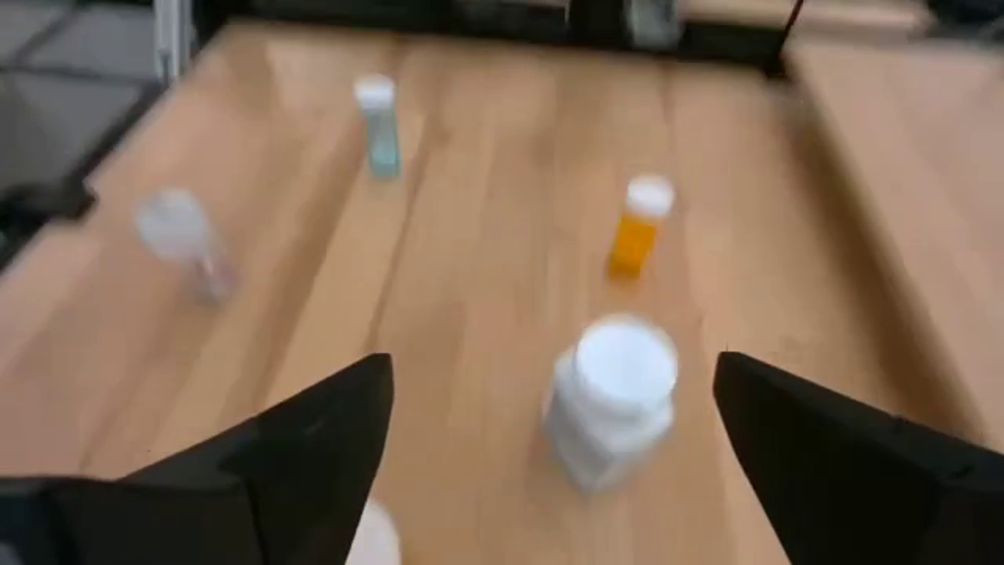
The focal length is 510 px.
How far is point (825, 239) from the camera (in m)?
0.350
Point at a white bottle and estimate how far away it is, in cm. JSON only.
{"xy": [607, 418], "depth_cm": 19.1}
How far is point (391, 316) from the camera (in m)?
0.296
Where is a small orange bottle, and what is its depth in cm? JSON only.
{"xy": [650, 189], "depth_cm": 28.2}
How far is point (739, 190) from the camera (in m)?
0.377
